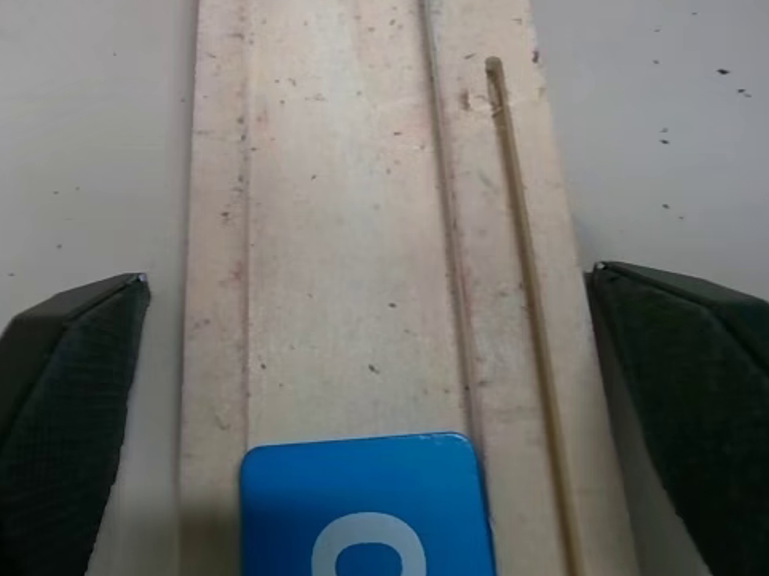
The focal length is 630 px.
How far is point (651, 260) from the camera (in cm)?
10.0
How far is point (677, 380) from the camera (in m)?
0.076
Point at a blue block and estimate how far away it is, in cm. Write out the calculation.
Position in the image: (369, 538)
Edge pixels: (243, 538), (489, 535)
Span in the image = sqrt((489 - 243)^2 + (538 - 535)^2) = 246 px
Real span ≈ 3.1 cm
Distance from the camera = focal length * real span / span in the image = 630 * 3.1 / 246 = 7.9 cm
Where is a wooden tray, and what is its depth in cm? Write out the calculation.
Position in the image: (386, 283)
Edge pixels: (187, 283), (581, 283)
Span in the image = 581 - 187 = 394 px
Real span ≈ 5.9 cm
Distance from the camera = focal length * real span / span in the image = 630 * 5.9 / 394 = 9.4 cm
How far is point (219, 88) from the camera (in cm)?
10.7
